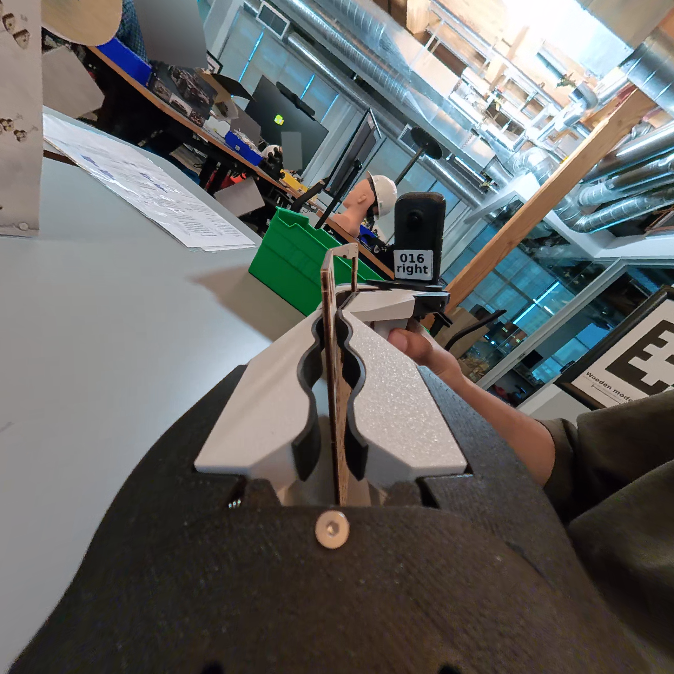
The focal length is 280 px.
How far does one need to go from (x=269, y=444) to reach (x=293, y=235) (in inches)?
14.39

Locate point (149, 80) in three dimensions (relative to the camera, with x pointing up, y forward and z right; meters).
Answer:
(1.528, 1.685, -1.116)

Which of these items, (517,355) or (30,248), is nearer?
(30,248)

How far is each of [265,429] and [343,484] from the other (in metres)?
0.114

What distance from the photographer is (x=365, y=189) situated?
1.616m

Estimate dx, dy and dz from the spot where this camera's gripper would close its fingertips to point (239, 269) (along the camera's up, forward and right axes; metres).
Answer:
(0.085, 0.262, -0.143)

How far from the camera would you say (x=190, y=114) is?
6.402 feet

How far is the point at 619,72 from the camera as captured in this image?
1.985 metres

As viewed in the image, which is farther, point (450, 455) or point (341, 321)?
point (341, 321)

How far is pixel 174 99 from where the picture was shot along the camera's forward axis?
1.832m

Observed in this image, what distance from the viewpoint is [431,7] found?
3306mm

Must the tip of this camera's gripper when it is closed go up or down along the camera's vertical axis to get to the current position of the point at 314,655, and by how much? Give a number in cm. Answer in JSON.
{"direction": "down", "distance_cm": 5.7}

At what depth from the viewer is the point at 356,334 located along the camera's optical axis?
11.1cm

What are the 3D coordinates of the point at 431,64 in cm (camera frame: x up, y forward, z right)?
(355.5, 368.8, 123.9)

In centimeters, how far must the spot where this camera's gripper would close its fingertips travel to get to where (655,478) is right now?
33.4

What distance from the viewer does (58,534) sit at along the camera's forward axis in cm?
10.4

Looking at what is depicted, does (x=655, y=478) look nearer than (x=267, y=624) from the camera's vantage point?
No

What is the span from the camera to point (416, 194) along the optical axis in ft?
0.832

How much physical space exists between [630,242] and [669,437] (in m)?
4.269

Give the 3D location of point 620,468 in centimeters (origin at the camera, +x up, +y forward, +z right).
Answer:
(-13.8, 29.7, 29.8)

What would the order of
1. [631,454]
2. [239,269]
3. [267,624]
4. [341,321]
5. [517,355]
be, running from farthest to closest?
1. [517,355]
2. [239,269]
3. [631,454]
4. [341,321]
5. [267,624]

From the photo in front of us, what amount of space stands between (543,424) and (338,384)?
0.372 metres

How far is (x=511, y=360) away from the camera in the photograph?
3.580 meters

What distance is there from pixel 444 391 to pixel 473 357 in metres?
4.764

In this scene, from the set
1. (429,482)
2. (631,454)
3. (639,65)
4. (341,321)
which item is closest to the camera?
(429,482)

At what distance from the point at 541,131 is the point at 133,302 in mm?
4326

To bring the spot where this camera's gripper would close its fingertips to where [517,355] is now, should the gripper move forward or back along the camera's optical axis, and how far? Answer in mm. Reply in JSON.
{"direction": "forward", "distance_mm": 3400}
